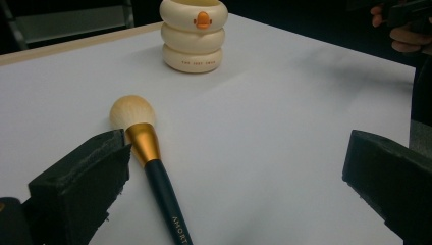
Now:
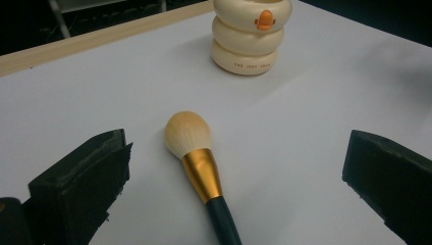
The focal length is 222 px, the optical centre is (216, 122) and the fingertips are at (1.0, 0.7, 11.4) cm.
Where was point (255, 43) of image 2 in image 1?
[197, 41]
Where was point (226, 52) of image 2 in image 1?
[175, 53]
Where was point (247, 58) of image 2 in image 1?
[193, 57]
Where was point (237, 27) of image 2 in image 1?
[181, 28]
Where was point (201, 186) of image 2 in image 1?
[139, 152]
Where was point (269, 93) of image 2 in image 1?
[215, 86]
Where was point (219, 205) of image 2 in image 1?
[156, 167]
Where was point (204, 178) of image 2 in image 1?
[143, 146]
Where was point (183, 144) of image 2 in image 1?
[126, 120]
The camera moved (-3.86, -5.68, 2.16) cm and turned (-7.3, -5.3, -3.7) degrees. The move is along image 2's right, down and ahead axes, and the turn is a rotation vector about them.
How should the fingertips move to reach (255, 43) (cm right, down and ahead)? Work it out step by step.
Same point in image 1: (197, 41)
Lens distortion: small
Corrected for the turn = (197, 41) rotated by (7.3, 5.3, 3.7) degrees = (224, 7)
Shift in y = 7 - 43 = -36 px
Pixels from centre = 7 - 122 = -115 px
Depth = (focal length · move down - pixels from centre · move ahead) / shift = (222 · (-5.68) - (-115) · 2.16) / (-36) = (-1260.96 - (-248.4)) / (-36) = -1012.56 / (-36) = 28.1 cm
Right of the camera = (x - centre x) · depth / focal length = (255 - 216) · 28.1 / 222 = 4.9 cm
Down from the camera = (y - centre y) · depth / focal length = (43 - 122) · 28.1 / 222 = -10.0 cm
From the fingertips = (right, down, depth) - fingertips = (4.9, -10.0, 28.1) - (1.0, 0.7, 11.4) = (3.9, -10.7, 16.7) cm
Between the fingers? no
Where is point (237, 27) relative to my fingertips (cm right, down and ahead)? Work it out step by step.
Same point in image 1: (181, 28)
Lens distortion: small
Corrected for the turn = (181, 28) rotated by (7.3, 5.3, 3.7) degrees = (208, -8)
Shift in y = -8 - 27 = -35 px
Pixels from centre = -8 - 122 = -130 px
Depth = (focal length · move down - pixels from centre · move ahead) / shift = (222 · (-5.68) - (-130) · 2.16) / (-35) = (-1260.96 - (-280.8)) / (-35) = -980.16 / (-35) = 28.0 cm
Right of the camera ≈ 2.8 cm
Down from the camera ≈ -12.1 cm
From the fingertips = (right, down, depth) - fingertips = (2.8, -12.1, 28.0) - (1.0, 0.7, 11.4) = (1.8, -12.8, 16.6) cm
Between the fingers? no
